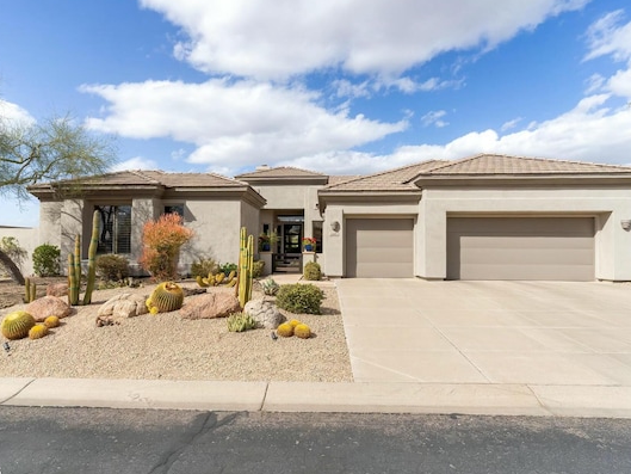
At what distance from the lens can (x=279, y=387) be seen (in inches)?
187

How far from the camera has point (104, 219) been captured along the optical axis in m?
15.8

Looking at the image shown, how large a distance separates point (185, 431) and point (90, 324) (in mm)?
4496

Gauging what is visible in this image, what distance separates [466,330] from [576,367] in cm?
205

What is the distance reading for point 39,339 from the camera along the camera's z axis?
20.4 ft

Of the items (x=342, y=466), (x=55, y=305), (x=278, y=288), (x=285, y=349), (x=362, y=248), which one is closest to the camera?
(x=342, y=466)

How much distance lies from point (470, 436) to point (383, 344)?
8.95 feet

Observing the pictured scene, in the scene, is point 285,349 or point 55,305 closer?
point 285,349

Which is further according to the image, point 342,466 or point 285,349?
point 285,349

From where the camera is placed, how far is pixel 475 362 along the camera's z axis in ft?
18.6

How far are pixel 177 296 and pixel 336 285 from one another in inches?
254

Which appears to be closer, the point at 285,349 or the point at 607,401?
the point at 607,401

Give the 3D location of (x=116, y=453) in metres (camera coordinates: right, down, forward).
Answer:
(-1.92, 2.07, 3.29)

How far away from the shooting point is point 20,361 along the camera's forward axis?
5496 millimetres

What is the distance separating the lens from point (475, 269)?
14.8m

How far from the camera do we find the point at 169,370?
525cm

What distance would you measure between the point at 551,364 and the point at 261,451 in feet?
15.4

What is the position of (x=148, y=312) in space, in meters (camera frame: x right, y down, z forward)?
(-3.69, 1.66, 7.62)

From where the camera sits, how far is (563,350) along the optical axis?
20.5 feet

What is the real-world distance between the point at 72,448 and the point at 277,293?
642 cm

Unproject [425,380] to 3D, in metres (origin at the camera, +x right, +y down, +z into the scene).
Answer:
(1.51, 1.99, 5.00)

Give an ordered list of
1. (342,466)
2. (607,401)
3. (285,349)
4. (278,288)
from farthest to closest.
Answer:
(278,288)
(285,349)
(607,401)
(342,466)

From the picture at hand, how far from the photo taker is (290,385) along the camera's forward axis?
481 cm
